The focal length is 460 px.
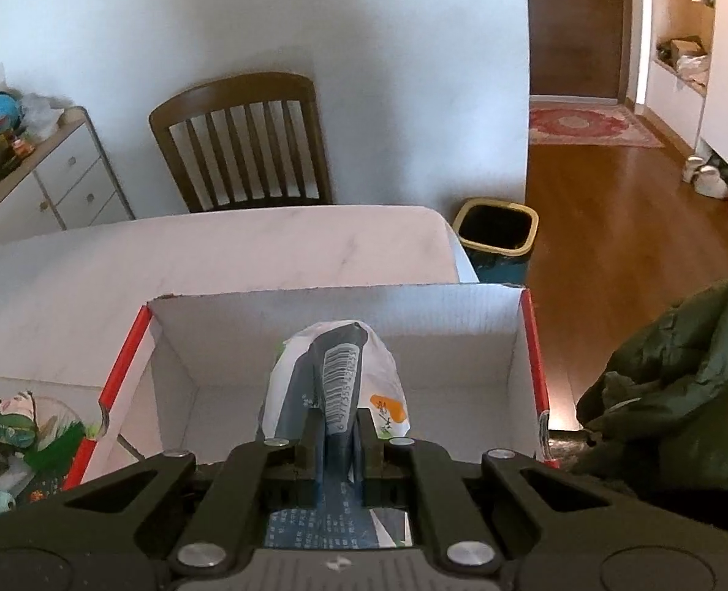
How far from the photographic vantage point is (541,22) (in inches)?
87.32

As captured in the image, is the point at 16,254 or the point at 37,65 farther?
the point at 37,65

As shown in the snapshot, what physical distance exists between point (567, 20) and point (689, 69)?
2.615 feet

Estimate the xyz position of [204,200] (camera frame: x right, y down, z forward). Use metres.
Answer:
(-0.469, -0.285, 1.284)

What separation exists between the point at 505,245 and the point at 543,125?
54.00 inches

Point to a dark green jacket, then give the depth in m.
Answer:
[709, 392], 0.419 m

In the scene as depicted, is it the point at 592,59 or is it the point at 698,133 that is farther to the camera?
the point at 592,59

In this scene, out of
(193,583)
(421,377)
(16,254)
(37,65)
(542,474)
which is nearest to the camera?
(193,583)

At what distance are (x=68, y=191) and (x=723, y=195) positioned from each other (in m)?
2.649

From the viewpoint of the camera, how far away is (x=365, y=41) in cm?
104.8

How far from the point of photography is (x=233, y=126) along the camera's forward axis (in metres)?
1.132

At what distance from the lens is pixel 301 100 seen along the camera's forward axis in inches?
40.32

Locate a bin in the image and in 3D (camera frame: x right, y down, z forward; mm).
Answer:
(495,233), at (401, -189, 1354)

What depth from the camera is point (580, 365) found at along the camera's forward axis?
125.2cm

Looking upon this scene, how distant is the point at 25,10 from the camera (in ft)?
2.934

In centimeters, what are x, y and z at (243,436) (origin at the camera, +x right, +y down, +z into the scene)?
(-9.8, 11.5, 35.5)

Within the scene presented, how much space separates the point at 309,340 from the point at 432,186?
4.119ft

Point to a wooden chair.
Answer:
(244, 147)

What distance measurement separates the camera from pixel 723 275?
4.565ft

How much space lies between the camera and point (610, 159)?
6.639 feet
